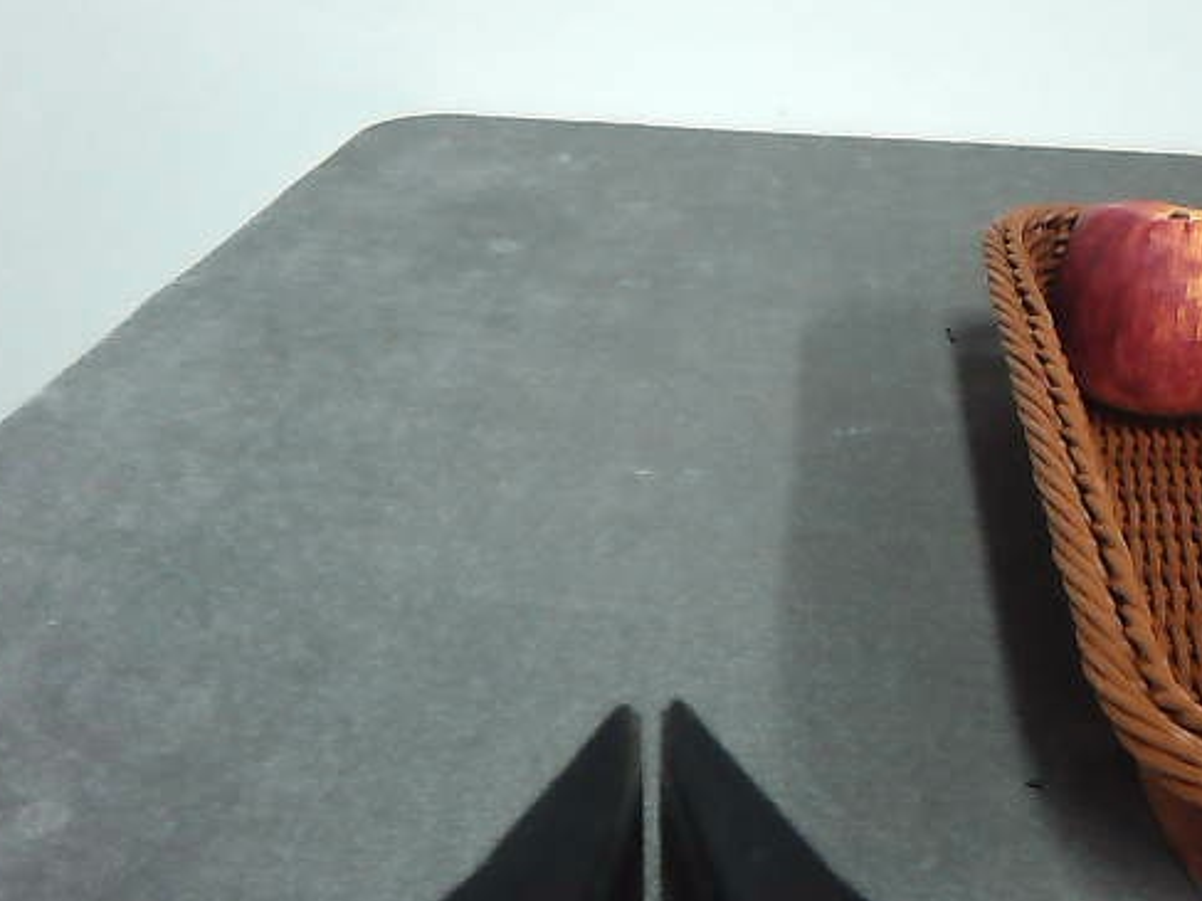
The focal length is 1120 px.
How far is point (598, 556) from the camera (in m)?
0.34
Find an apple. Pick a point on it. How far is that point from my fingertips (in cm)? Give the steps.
Where the fingertips would meet: pixel (662, 737), depth ≈ 12.3 cm
Apple: pixel (1163, 294), depth ≈ 35.6 cm
Forward = object depth - fingertip depth = 35.6 - 12.3 = 23.3 cm
Right of the fingertips ≈ 16.1 cm
Down from the fingertips ≈ -8.5 cm
Distance = √(forward² + right² + down²) = √(23.3² + 16.1² + (-8.5)²) = 29.6 cm
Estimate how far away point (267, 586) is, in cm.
32.1
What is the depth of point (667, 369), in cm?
43.7
